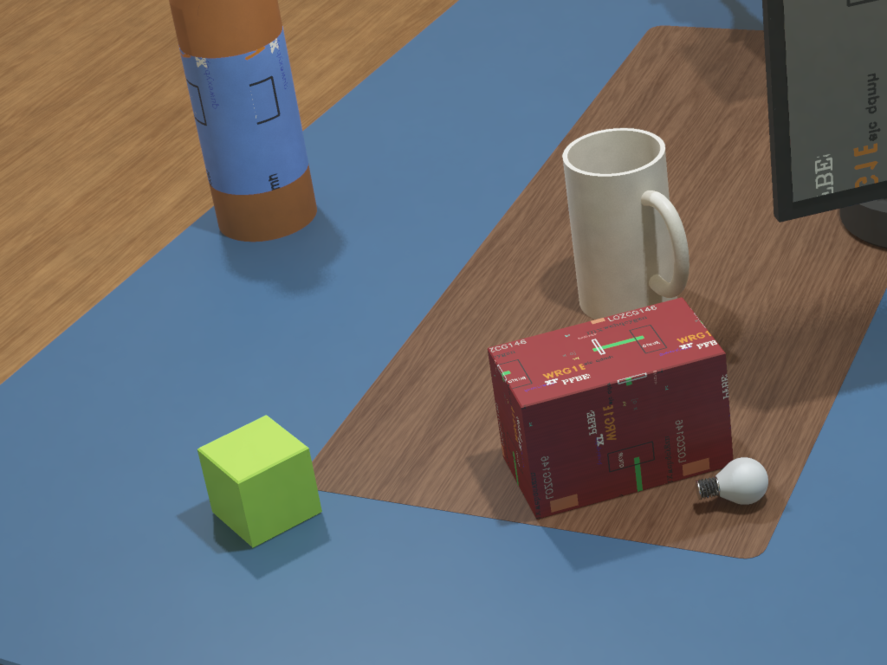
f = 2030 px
Input: please estimate depth for the mug at (623, 222)
[A] 1303 mm
[B] 404 mm
[C] 225 mm
[D] 726 mm
Output: A
Input: How far is the cube at (260, 480) from where the picture was taken?
[A] 618 mm
[B] 1174 mm
[C] 2232 mm
[D] 325 mm
Output: B
Input: How far does the box at (611, 406) sit from pixel (663, 210)?
[A] 181 mm
[B] 86 mm
Output: A
Input: ok so pixel (221, 447) and pixel (354, 315), which one is further away from the camera in this shot
[A] pixel (354, 315)
[B] pixel (221, 447)
Output: A
